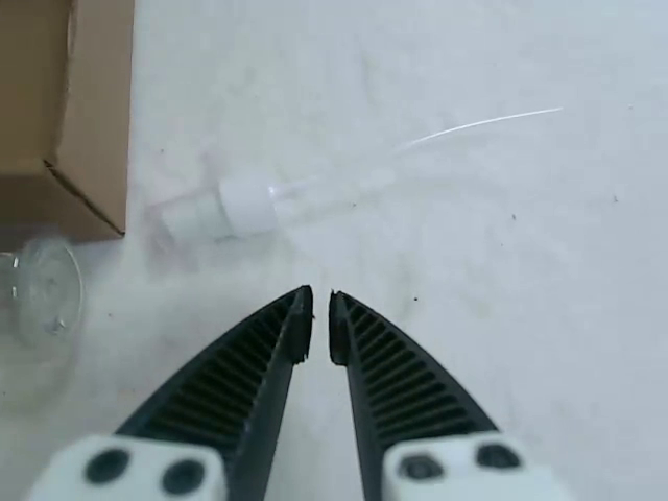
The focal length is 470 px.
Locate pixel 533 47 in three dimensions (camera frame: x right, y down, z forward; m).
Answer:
(0.093, -0.099, 0.230)

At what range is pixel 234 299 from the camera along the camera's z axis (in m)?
0.18

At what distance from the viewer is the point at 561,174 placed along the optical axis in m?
0.21

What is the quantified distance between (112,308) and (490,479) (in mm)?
151

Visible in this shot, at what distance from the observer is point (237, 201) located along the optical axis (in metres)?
0.17

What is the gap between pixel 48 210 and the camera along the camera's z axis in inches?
5.85

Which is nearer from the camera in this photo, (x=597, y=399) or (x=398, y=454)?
(x=398, y=454)

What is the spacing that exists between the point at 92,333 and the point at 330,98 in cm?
13.8

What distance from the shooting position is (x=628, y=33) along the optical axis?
239 millimetres

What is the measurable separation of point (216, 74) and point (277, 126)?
0.04m

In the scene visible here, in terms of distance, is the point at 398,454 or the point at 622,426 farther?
the point at 622,426

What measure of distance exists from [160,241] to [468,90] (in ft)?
0.50

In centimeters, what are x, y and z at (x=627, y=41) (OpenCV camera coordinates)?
(14.3, -10.6, 23.7)

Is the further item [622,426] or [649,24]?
[649,24]

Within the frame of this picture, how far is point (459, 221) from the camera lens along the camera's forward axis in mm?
196

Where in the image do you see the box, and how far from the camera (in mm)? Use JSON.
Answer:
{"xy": [78, 116], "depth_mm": 154}

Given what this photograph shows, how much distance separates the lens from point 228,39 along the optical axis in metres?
0.22

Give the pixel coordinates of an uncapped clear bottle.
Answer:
[45,285]

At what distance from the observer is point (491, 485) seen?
0.07m
